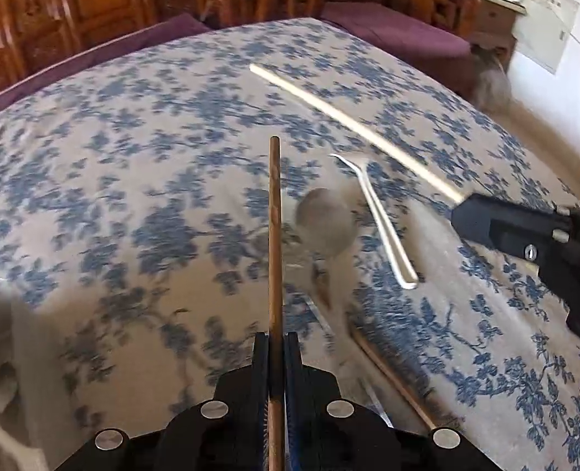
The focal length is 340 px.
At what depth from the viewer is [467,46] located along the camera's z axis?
912mm

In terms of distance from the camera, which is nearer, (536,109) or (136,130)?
(136,130)

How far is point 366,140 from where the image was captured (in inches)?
12.99

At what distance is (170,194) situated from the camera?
273 mm

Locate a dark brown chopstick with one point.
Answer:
(275, 236)

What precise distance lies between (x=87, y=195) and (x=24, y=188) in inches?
3.93

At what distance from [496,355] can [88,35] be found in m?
1.308

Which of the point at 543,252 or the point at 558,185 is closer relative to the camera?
the point at 543,252

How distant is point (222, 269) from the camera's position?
0.750 ft

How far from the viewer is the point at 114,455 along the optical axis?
0.057 meters

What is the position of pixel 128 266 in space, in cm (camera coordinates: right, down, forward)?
(-11.6, 2.1, 22.6)

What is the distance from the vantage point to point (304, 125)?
0.341 meters

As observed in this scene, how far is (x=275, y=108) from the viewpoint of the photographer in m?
0.362

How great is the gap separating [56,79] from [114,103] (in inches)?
24.45

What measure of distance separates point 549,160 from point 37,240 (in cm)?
183.6

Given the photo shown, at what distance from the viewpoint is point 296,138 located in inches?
12.83

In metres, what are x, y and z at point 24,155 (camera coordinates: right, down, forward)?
(-0.324, -0.106, 0.318)
